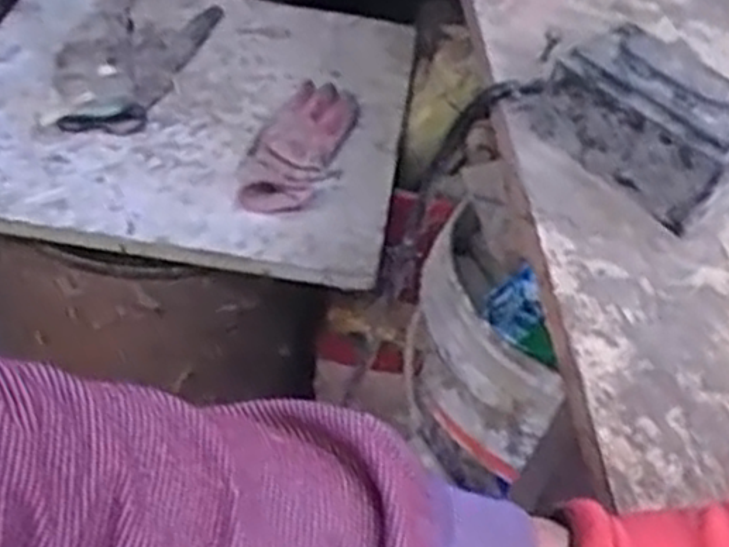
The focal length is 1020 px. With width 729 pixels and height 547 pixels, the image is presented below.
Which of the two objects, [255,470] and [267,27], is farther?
[267,27]

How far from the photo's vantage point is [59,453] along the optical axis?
11.52 inches

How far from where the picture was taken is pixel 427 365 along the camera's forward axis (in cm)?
90.1

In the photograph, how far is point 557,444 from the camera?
0.600m

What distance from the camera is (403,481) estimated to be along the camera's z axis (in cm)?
33.9

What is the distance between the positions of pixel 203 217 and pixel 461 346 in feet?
0.987

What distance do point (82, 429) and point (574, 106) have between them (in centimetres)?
35.0

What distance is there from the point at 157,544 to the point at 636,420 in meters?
0.242

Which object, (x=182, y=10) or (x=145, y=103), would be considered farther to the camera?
(x=182, y=10)

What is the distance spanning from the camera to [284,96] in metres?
1.105

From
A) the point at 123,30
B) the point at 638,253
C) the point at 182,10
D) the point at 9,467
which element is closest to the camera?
the point at 9,467

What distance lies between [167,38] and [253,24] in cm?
10.2

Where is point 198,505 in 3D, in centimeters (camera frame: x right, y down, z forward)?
(-5.0, 7.0, 30.9)

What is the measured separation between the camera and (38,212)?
0.920m

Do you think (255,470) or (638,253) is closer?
(255,470)

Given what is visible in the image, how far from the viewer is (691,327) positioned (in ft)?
1.649

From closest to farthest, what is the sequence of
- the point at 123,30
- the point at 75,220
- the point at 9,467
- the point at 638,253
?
the point at 9,467
the point at 638,253
the point at 75,220
the point at 123,30

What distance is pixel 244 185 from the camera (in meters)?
0.980

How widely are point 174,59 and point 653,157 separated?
66.6 centimetres

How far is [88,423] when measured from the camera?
0.999ft

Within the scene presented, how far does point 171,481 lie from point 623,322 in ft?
0.882

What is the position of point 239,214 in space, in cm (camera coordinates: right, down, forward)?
(-11.8, -5.5, 96.2)

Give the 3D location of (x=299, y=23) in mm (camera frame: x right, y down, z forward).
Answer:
(-76, -293, 1189)
